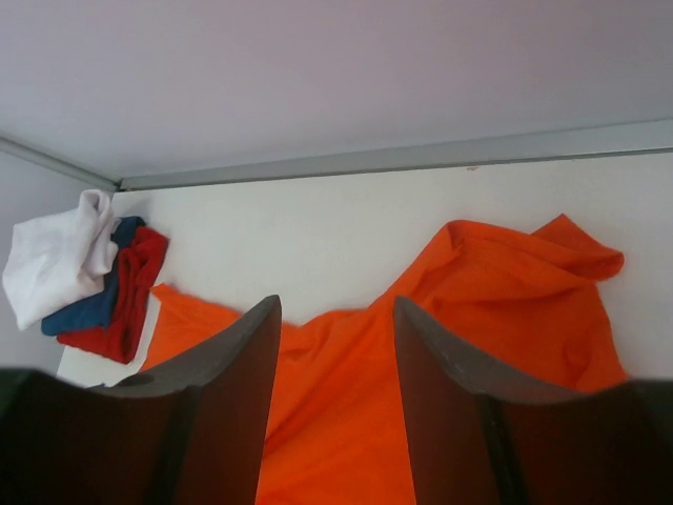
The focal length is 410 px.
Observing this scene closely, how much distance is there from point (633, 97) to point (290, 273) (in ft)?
1.047

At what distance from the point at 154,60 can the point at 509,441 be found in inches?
14.96

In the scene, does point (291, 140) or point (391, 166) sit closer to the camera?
point (391, 166)

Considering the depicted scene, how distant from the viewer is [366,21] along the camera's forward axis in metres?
0.242

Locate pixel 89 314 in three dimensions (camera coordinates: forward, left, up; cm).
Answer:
(57.0, 34.7, -7.8)

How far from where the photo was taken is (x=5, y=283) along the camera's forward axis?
60.8cm

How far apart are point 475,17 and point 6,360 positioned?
2.853 feet

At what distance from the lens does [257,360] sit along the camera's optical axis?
0.351 ft

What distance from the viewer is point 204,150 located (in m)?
0.533

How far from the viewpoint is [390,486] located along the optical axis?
30.9 centimetres

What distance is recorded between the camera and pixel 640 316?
0.248 m

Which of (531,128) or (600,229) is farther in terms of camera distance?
(531,128)

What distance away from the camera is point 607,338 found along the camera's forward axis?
24.6cm

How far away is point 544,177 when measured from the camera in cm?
30.3

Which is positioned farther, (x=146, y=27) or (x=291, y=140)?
(x=291, y=140)

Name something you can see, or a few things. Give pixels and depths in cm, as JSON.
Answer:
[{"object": "orange cloth", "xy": [506, 295], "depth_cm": 28.3}]

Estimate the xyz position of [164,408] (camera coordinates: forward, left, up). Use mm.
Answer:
(53, 22, -20)

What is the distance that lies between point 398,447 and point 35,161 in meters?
0.771
